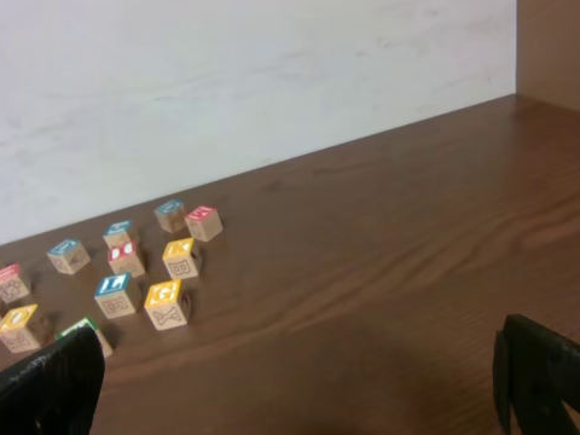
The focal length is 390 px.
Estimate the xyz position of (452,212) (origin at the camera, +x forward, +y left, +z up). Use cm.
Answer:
(42.0, -17.5, 0.6)

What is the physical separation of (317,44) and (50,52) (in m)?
0.35

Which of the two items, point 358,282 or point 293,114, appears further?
point 293,114

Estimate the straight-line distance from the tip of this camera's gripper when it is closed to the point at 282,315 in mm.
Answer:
253

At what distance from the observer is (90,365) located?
89 millimetres

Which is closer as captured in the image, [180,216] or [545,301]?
[545,301]

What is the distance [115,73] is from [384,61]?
1.276 ft

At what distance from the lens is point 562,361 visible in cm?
7.4

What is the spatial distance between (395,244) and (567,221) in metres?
0.16

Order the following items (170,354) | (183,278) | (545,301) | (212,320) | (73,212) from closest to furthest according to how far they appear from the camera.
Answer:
(545,301) → (170,354) → (212,320) → (183,278) → (73,212)

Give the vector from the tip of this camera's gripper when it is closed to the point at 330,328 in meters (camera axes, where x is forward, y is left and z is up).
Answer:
(0.224, -0.033, -0.055)

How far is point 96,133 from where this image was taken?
21.57 inches

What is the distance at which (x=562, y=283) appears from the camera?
0.31m

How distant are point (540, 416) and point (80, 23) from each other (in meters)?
0.58

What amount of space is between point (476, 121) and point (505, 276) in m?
0.36

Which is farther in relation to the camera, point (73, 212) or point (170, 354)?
point (73, 212)

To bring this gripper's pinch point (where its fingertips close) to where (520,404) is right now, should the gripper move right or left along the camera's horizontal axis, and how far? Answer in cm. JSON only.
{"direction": "right", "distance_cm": 5.1}

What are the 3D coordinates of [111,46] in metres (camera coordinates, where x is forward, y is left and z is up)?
(0.505, 0.231, 0.222)

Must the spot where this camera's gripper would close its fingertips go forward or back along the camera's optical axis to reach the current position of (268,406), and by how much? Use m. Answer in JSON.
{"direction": "forward", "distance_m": 0.176}

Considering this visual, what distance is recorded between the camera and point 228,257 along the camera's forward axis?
17.04 inches

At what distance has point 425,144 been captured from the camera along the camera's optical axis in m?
0.58

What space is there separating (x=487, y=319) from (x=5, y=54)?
0.60 metres

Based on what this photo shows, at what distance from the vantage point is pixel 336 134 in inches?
25.00

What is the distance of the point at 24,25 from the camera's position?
1.554ft

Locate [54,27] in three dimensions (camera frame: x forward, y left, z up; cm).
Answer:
(48.1, 29.1, 23.6)

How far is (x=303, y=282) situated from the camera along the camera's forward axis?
0.37m

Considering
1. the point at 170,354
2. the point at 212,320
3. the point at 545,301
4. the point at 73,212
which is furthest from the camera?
the point at 73,212
